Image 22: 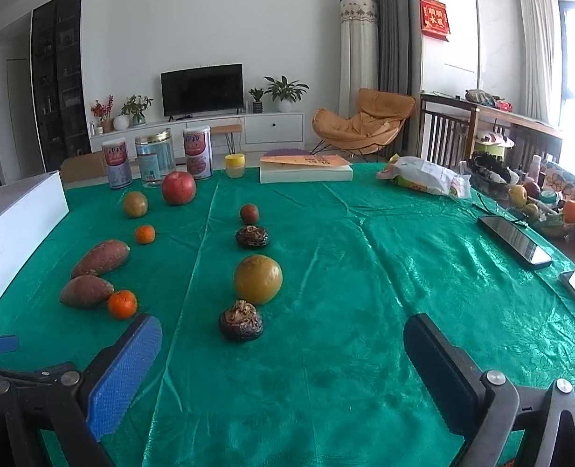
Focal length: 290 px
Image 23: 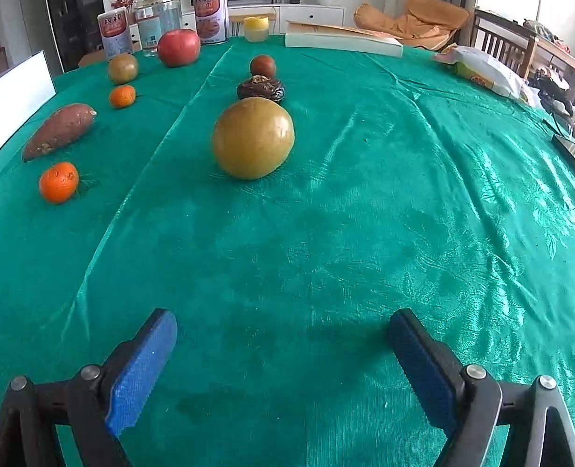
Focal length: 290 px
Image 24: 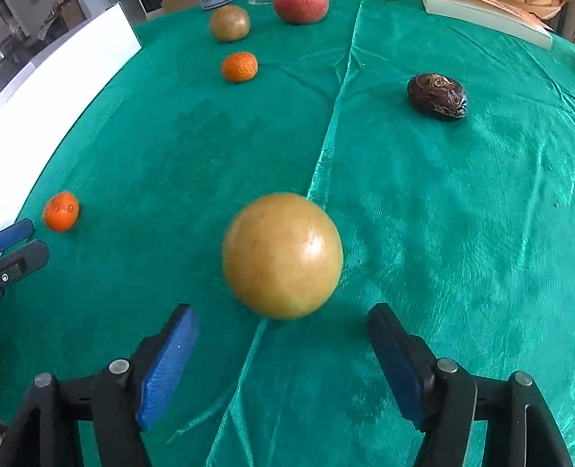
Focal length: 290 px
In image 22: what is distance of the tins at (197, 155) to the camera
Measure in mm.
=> 614 mm
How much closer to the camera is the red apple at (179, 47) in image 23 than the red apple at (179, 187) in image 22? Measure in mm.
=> 168 mm
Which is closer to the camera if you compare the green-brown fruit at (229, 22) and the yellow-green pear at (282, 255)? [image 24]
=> The yellow-green pear
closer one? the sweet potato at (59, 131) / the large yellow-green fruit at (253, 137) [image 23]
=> The large yellow-green fruit
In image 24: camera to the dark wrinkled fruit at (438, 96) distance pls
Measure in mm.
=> 157 mm
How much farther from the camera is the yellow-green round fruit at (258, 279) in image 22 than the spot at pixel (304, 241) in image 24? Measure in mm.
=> 176 mm
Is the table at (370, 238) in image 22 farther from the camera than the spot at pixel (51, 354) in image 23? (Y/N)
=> Y
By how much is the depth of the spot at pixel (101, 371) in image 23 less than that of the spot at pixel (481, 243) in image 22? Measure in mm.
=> 322 mm
